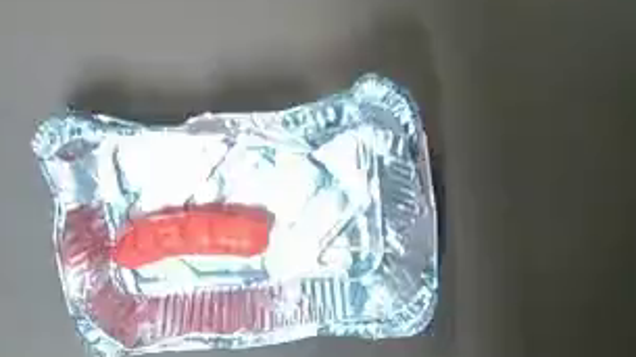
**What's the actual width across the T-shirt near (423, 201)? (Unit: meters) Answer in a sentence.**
I can't spot any T-shirt.

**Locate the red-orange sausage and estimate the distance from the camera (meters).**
(192, 236), 0.510 m

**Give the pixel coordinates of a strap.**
This photo doesn't show any strap.

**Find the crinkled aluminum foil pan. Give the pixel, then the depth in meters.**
(395, 163), 0.484 m

